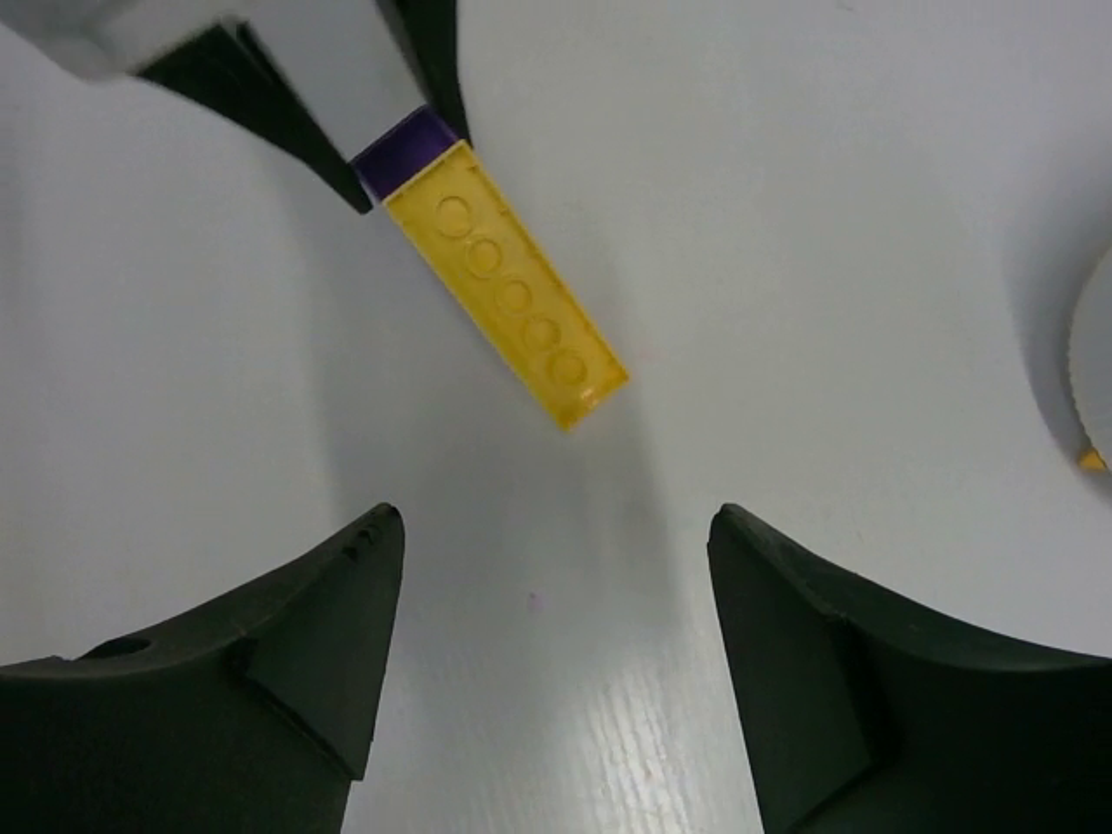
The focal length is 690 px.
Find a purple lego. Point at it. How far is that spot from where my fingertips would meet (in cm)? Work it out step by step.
Where the fingertips would meet: pixel (555, 529), depth ≈ 14.9 cm
Purple lego: pixel (409, 152), depth ≈ 21.8 cm
Forward = object depth - fingertip depth = 21.8 - 14.9 = 6.9 cm
Right of the fingertips ≈ -4.8 cm
Down from the fingertips ≈ -11.0 cm
Distance = sqrt(forward^2 + right^2 + down^2) = sqrt(6.9^2 + (-4.8)^2 + (-11.0)^2) = 13.8 cm
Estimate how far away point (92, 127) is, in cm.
29.7
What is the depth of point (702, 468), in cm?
27.7
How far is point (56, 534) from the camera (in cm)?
26.7
